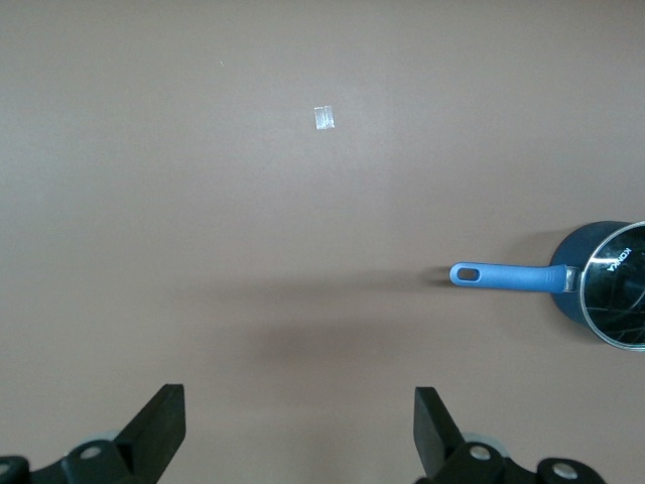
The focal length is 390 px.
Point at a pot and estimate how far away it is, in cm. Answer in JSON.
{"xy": [595, 276], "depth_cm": 50.9}
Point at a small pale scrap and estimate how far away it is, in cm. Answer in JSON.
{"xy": [324, 113], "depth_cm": 54.8}
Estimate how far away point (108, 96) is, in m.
0.544
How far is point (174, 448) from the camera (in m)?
0.142
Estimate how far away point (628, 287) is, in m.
0.520
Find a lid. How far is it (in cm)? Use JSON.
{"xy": [612, 287], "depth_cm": 52.0}
